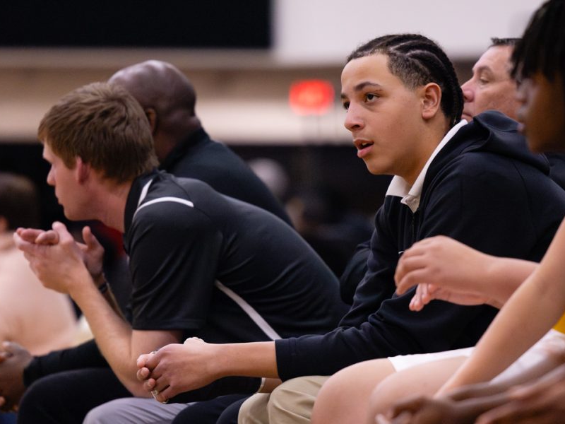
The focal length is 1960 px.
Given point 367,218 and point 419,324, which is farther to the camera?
point 367,218

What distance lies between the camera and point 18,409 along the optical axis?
6232mm

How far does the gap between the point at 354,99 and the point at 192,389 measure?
2.78 feet

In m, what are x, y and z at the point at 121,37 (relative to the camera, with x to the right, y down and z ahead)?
(-1.60, -1.74, 19.50)

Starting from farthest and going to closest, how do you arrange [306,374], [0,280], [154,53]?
1. [154,53]
2. [0,280]
3. [306,374]

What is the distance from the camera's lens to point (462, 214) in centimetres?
408

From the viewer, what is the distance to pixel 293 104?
2108 centimetres

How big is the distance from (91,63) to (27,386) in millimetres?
13680

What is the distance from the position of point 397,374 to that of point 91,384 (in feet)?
9.57

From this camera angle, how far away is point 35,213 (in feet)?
32.1

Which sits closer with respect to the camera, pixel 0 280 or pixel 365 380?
pixel 365 380

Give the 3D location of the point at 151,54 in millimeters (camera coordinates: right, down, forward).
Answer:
(-1320, -1591, 19752)

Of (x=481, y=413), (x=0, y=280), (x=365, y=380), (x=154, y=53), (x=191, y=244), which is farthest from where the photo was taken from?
(x=154, y=53)

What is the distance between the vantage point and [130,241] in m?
5.48

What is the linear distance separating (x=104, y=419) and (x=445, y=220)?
1618 millimetres

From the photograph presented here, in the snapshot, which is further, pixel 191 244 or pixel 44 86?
pixel 44 86

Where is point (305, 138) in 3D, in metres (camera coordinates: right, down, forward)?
(0.26, -0.84, 22.20)

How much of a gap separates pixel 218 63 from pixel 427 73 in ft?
51.0

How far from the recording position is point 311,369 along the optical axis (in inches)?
168

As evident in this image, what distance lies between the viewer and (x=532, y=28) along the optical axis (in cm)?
319

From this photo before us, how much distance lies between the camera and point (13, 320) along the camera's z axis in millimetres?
8791

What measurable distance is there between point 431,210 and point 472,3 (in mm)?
15944

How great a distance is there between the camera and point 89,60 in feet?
65.0
